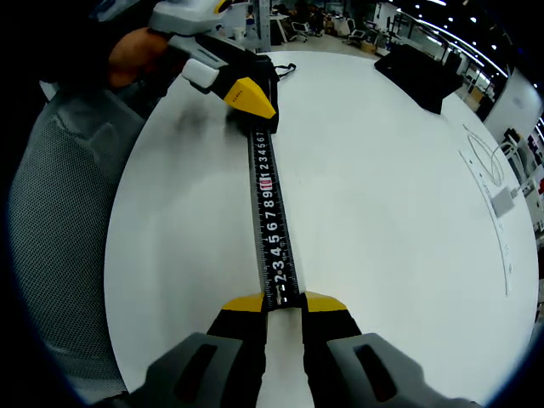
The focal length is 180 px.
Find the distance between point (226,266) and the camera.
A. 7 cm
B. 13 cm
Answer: B.
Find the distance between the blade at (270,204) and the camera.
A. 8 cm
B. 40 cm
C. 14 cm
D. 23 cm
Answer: C.
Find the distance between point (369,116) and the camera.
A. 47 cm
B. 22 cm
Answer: B.
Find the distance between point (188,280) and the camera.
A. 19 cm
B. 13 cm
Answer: B.
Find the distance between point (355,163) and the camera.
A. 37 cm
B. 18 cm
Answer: B.
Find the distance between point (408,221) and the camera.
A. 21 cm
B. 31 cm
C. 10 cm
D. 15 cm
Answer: D.
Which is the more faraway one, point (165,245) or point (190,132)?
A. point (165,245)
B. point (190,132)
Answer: B.
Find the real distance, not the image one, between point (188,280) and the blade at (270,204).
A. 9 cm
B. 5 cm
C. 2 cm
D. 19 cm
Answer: A.
